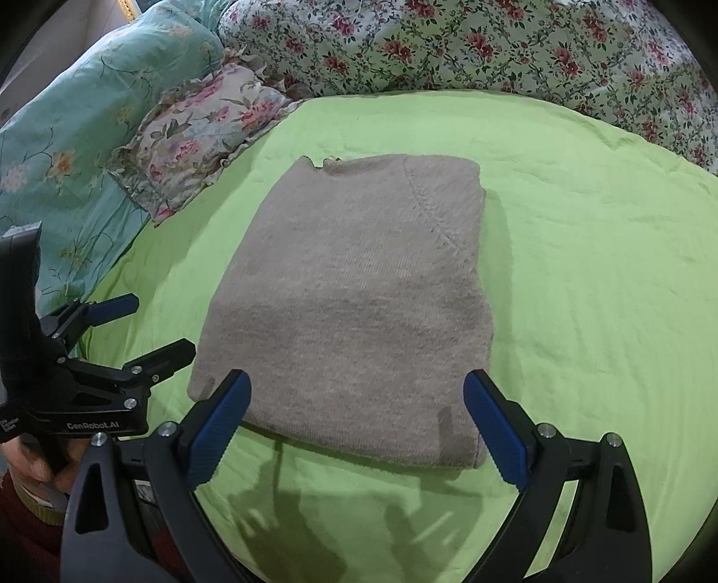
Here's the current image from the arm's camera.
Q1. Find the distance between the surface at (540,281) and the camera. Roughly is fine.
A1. 194 millimetres

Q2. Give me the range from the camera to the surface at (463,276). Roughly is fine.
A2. 166 millimetres

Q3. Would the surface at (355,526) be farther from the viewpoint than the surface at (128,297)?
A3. no

